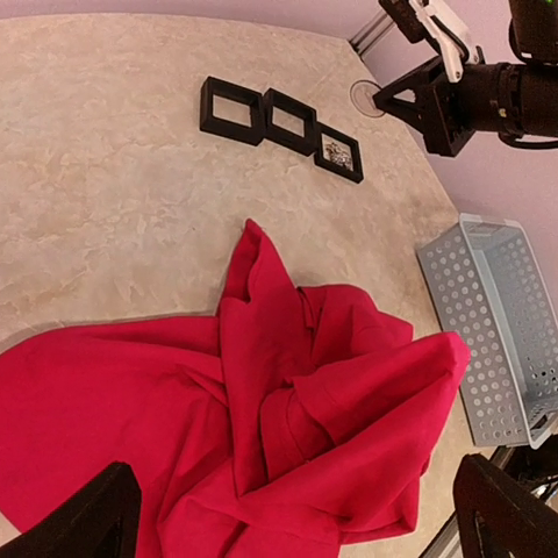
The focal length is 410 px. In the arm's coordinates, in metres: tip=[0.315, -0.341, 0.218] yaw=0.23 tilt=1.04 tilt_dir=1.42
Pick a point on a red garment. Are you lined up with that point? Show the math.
Red garment: pixel (278, 423)
Where the gripper would land, going straight down: (128, 471)
Error right in the image ~ 0.086 m
Error up in the image ~ 0.040 m
Image right, in the arm's axes = (cos(yaw), sin(yaw)) = (cos(0.23), sin(0.23)) = (0.974, 0.228)
Image up, in the arm's axes = (-sin(yaw), cos(yaw)) = (-0.228, 0.974)
Move = error right * image right + error up * image up = 0.086 * (0.974, 0.228) + 0.040 * (-0.228, 0.974) = (0.075, 0.059) m
Goal = tip + move = (0.315, -0.341) + (0.075, 0.059) = (0.390, -0.282) m
Length of the move = sqrt(0.075**2 + 0.059**2) = 0.095 m
Lined up (within 0.02 m)? 0.095 >= 0.02, so no
